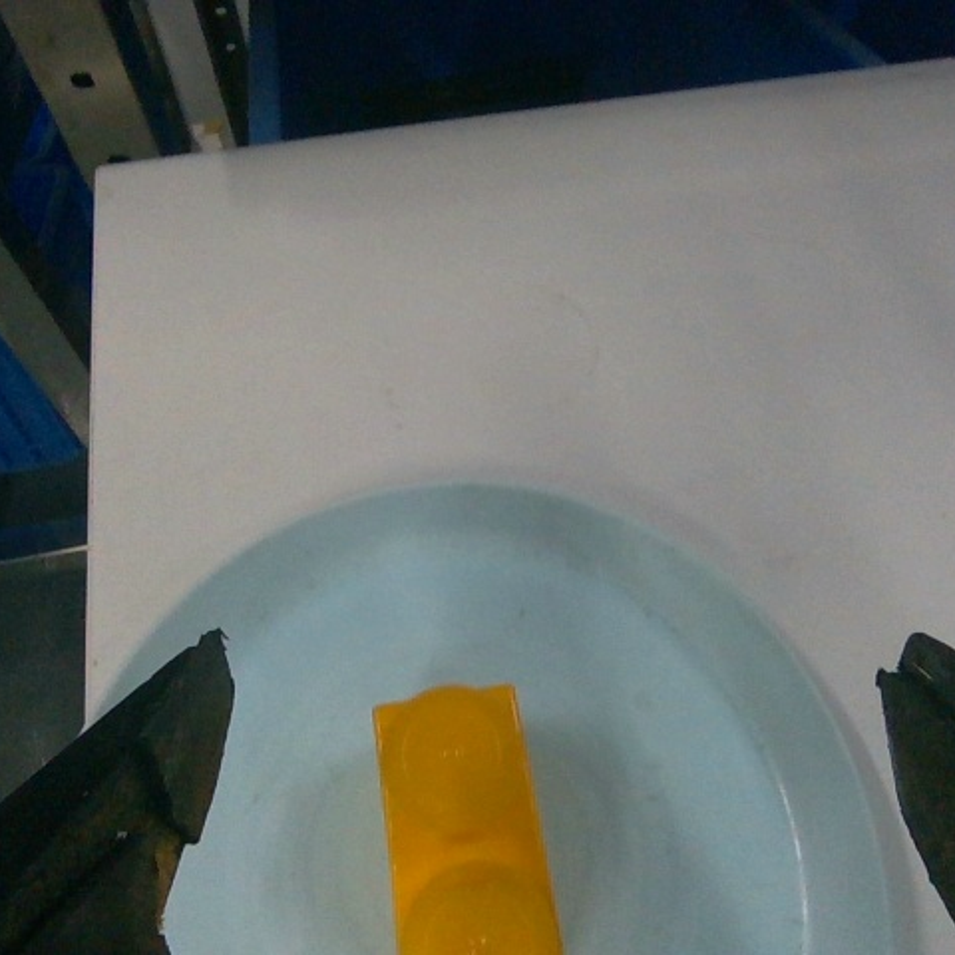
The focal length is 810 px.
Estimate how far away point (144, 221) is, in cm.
30.0
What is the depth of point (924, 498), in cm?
24.0
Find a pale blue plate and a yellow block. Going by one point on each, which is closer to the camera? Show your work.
Pale blue plate: at (667, 595), depth ≈ 21.0 cm
Yellow block: at (468, 820), depth ≈ 14.3 cm
Depths: 14.3 < 21.0
Closer to the camera: yellow block
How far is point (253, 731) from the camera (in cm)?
20.0
